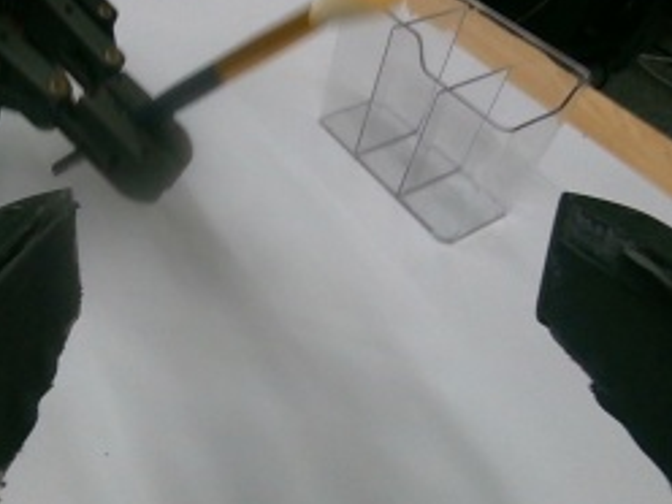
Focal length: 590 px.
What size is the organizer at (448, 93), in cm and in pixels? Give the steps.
Physical size: about 13.0 cm
Edges: (337, 44), (533, 166)
Size in pixels = sqrt((533 - 337)^2 + (166 - 44)^2) = 231 px
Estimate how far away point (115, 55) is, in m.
0.22
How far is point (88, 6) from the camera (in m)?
0.22
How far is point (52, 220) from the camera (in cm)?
8.2
